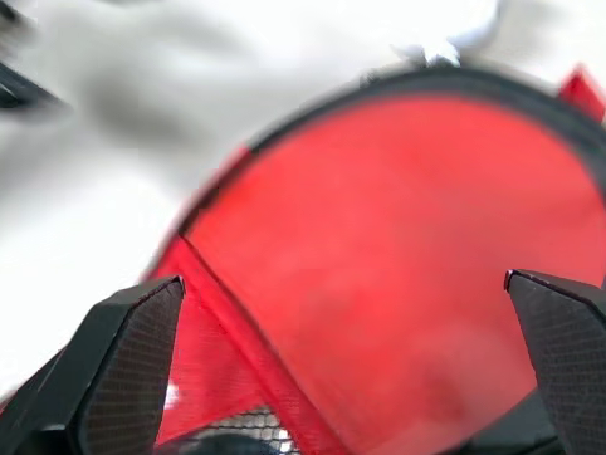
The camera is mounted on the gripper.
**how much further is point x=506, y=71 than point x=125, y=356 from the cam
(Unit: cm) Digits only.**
16.8

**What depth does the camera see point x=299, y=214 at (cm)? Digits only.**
20.7

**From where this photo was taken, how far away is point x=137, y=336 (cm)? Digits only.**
7.6

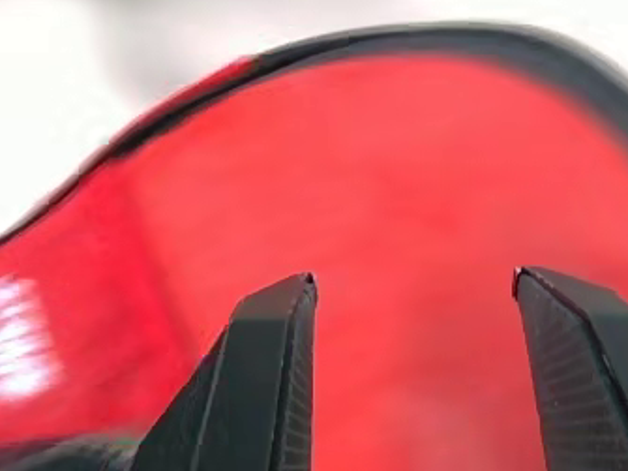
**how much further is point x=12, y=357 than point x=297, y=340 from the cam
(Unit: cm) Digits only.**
11.5

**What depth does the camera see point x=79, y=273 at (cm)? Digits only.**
20.7

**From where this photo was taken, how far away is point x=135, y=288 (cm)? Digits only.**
20.4

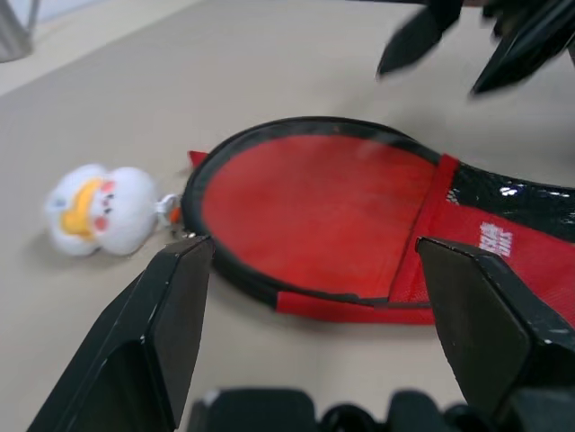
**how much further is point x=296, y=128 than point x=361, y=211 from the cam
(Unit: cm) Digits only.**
6.7

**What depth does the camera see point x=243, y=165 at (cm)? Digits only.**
26.2

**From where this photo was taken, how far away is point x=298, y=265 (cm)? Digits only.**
19.4

